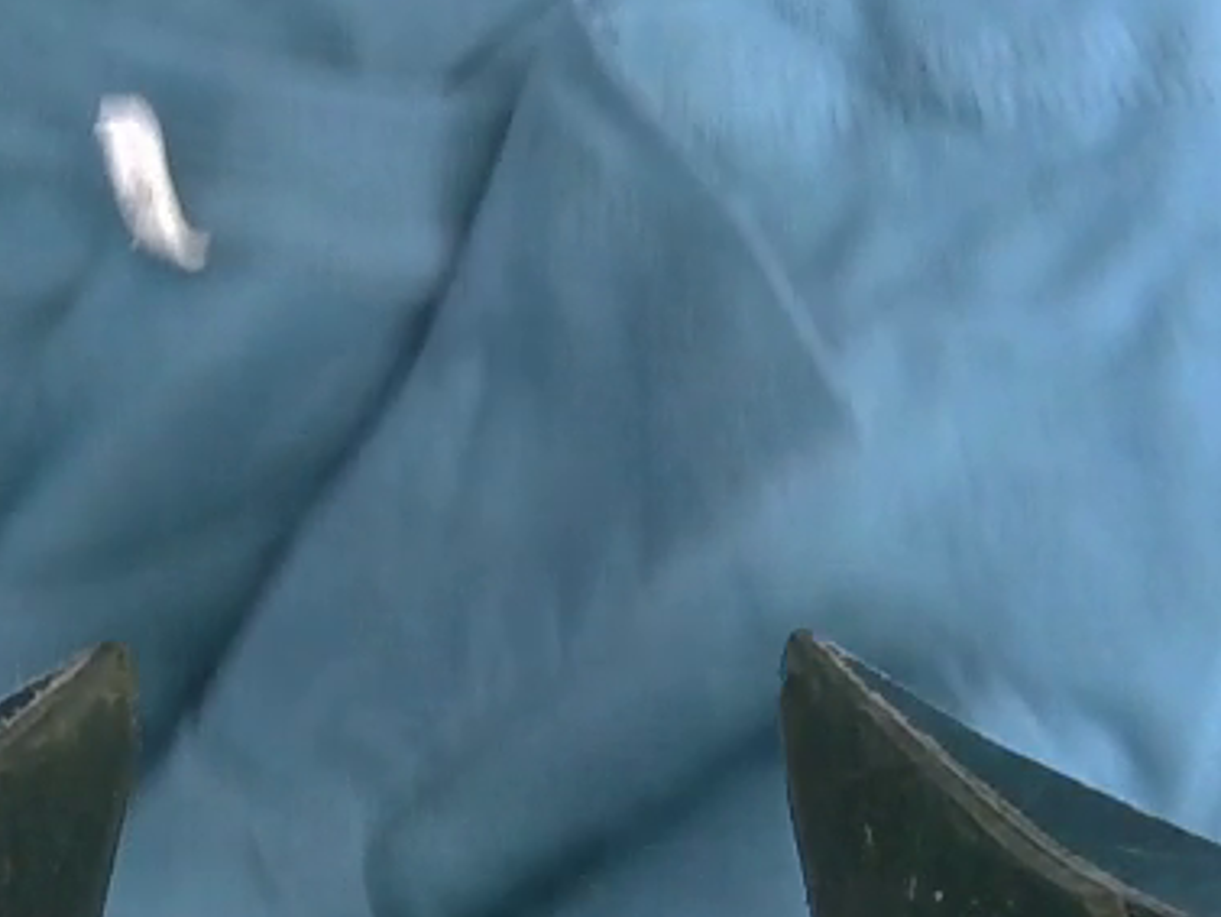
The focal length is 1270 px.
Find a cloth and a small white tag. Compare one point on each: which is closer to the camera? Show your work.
Cloth: pixel (749, 228), depth ≈ 14.7 cm
Small white tag: pixel (131, 137), depth ≈ 17.6 cm
Depths: 14.7 < 17.6
Closer: cloth
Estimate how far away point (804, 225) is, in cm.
16.0
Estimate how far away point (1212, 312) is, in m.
0.16
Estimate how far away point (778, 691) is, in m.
0.16
